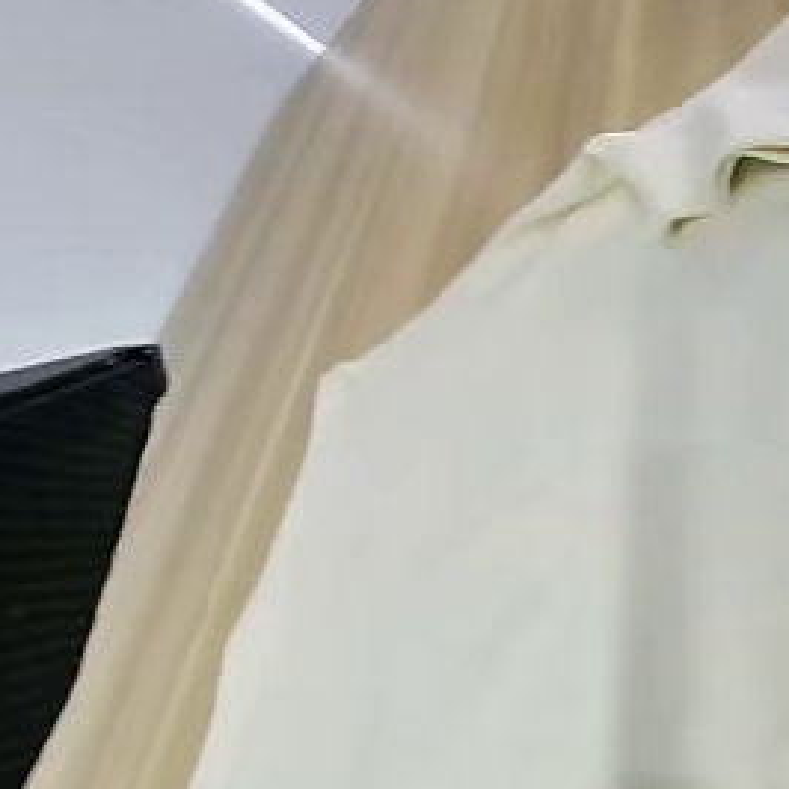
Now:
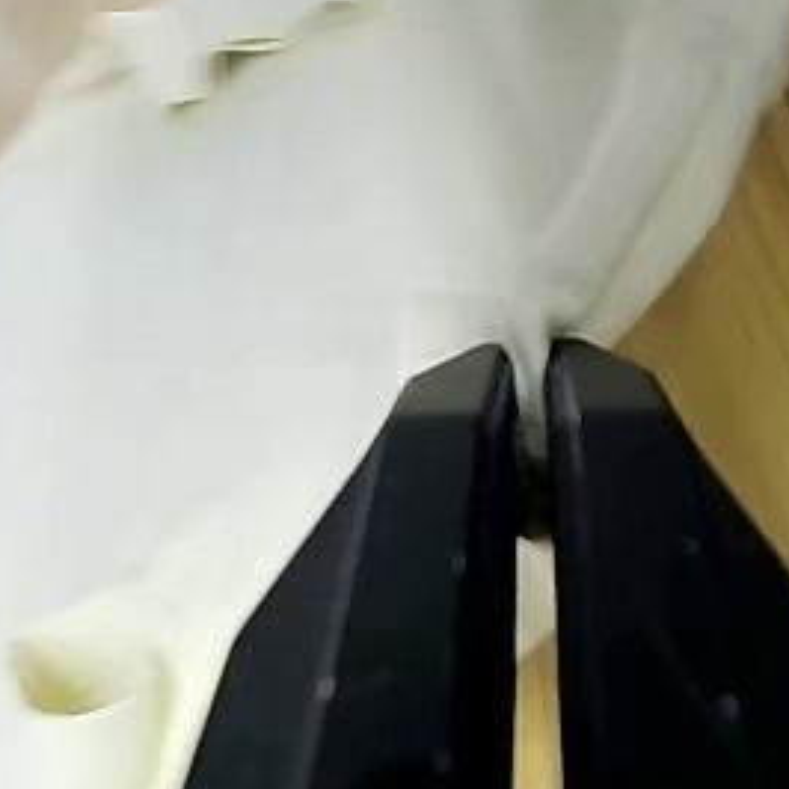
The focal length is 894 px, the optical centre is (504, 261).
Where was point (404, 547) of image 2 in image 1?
on the gripper
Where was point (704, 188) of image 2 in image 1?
out of view
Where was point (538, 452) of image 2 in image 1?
on the gripper
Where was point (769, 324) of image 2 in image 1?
out of view
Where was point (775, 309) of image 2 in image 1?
out of view
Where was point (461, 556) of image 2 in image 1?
on the gripper
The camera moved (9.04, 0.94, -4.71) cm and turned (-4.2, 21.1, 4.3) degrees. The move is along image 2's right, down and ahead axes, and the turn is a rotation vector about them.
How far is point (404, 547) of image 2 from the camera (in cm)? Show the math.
Match in image 1: it moves with the camera, so can't triangulate
Depth by eye ≈ 6.5 cm
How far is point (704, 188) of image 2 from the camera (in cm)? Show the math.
Match in image 1: out of view, so can't triangulate
Depth by eye ≈ 13.6 cm
